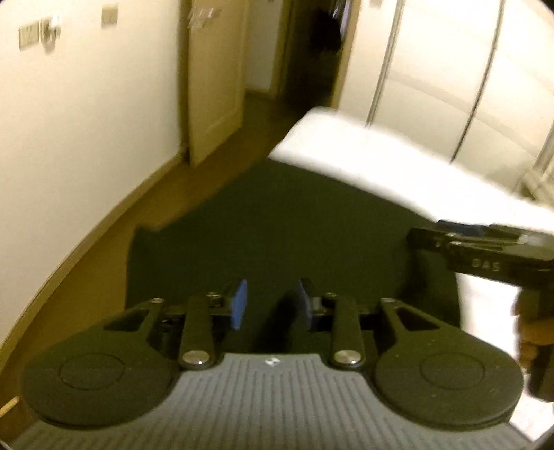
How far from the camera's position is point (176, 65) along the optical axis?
1.214 meters

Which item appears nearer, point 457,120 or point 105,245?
point 105,245

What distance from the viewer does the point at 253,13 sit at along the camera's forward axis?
90.68 inches

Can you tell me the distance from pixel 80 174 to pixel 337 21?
10.018 ft

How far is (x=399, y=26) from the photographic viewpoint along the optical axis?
1269 mm

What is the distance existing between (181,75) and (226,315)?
5.299 ft

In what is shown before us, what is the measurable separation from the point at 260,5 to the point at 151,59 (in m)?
2.134

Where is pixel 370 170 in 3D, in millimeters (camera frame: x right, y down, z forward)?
(307, -177, 788)

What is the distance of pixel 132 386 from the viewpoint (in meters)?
0.046

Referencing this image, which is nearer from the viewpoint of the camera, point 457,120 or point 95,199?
point 95,199

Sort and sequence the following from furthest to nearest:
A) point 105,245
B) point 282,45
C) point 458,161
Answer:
point 282,45 > point 458,161 > point 105,245

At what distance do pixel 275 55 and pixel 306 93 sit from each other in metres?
0.740

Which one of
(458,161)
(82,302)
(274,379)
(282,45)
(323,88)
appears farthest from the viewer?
(323,88)

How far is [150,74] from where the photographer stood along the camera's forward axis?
1068 mm

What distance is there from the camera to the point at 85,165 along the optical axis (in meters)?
0.910

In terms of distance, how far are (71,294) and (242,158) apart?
56.05 inches

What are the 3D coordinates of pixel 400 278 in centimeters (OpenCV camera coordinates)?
(10.3, 4.4, 19.3)

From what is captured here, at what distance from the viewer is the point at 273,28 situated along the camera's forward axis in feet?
7.951

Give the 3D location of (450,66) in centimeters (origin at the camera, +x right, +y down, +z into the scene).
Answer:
(126.6, -114.6, 129.2)

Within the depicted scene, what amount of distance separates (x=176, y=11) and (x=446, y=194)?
5.092 feet

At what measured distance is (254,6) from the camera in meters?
2.231

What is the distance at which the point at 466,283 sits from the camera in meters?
0.513

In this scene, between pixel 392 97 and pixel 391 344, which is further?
pixel 392 97
